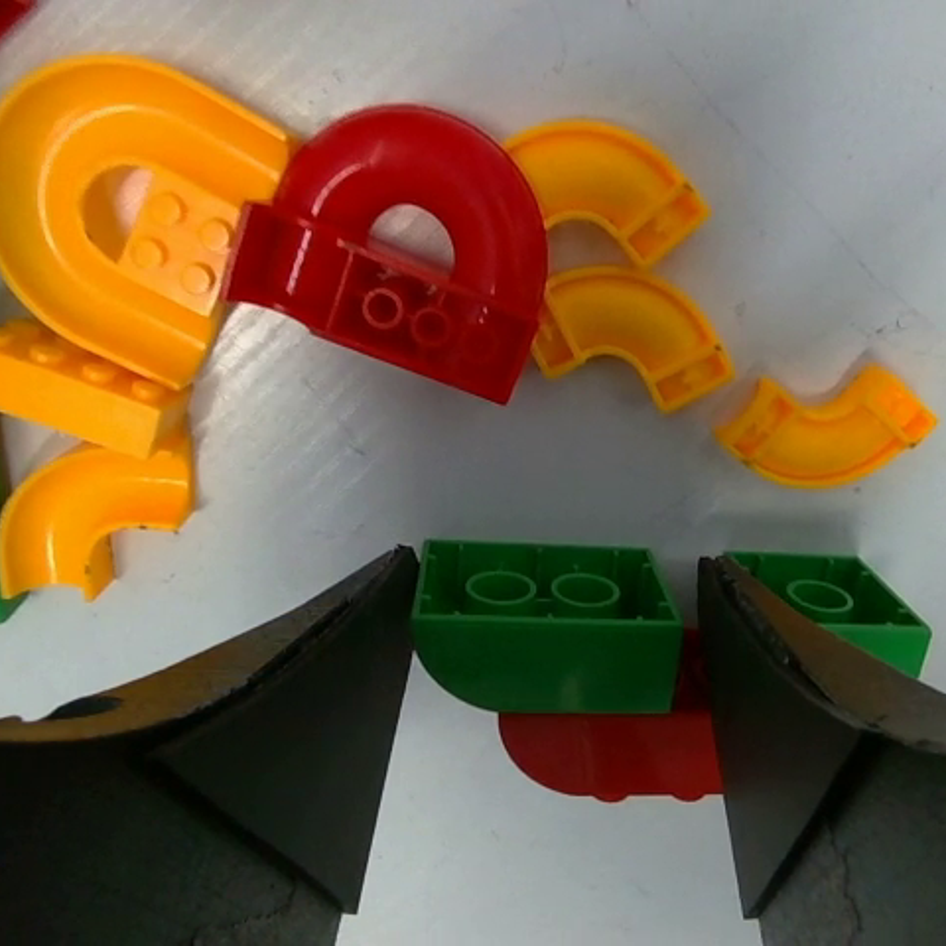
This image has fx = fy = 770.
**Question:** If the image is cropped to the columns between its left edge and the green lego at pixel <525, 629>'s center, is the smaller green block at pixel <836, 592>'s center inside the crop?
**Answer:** no

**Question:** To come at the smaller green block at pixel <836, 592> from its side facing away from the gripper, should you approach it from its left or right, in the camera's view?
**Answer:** right

